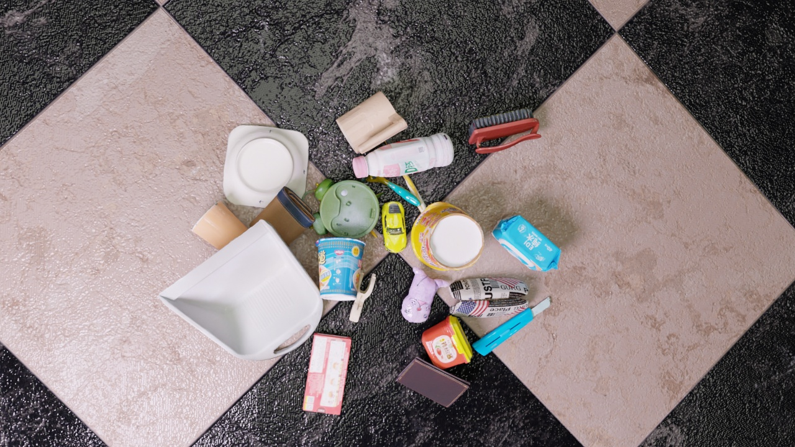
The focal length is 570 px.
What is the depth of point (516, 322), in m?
1.171
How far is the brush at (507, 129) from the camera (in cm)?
116.1
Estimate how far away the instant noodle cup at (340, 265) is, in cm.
109.5
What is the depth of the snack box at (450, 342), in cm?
113.9
